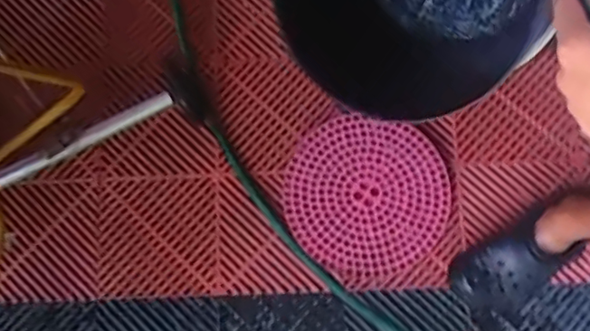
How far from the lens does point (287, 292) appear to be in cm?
92.9

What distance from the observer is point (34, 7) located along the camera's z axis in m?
0.76

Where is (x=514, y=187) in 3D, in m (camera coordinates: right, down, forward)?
(0.356, 0.036, 0.962)

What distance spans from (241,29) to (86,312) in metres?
0.54

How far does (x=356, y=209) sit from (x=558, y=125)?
14.44 inches

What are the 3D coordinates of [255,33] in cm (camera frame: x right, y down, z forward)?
(-7.0, -23.4, 105.6)

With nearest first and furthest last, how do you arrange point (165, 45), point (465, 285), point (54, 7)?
point (54, 7), point (465, 285), point (165, 45)

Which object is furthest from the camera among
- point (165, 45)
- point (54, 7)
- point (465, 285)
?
point (165, 45)

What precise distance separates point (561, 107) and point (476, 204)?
222 millimetres

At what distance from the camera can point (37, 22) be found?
0.81 m

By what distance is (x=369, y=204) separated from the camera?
0.92 metres

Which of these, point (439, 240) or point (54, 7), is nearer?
point (54, 7)

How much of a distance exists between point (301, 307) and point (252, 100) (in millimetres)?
350

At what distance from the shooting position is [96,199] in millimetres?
942

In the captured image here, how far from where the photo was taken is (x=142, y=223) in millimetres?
940

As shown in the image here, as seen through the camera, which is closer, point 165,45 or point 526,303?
point 526,303

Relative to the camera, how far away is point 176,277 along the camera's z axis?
92.8cm

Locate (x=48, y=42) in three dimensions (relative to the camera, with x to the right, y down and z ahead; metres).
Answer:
(-0.361, -0.179, 0.869)

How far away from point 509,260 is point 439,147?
20.5 cm

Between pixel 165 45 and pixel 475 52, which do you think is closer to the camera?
pixel 475 52

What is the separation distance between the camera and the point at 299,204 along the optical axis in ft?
3.04

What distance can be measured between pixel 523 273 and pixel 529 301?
70mm

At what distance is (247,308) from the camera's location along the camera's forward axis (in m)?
0.93
